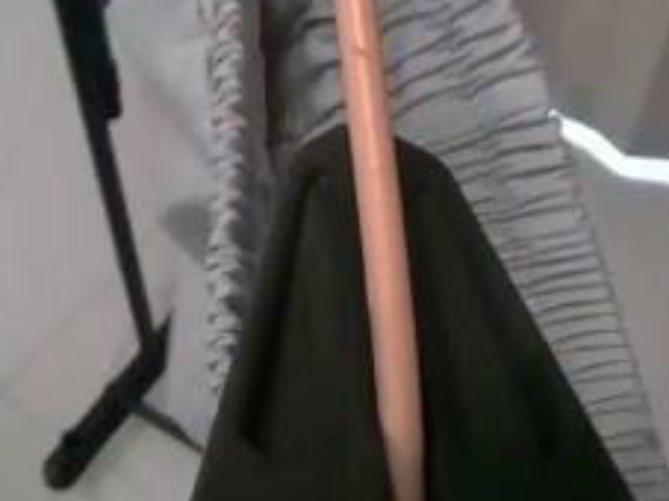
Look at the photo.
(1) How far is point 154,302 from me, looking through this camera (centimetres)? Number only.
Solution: 130.2
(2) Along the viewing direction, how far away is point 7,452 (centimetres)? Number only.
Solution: 117.0
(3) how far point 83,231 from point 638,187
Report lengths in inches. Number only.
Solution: 32.3
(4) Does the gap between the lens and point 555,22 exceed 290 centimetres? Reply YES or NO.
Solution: NO
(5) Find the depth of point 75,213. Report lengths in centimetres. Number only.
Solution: 139.2
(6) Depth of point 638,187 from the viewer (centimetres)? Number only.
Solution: 143.4
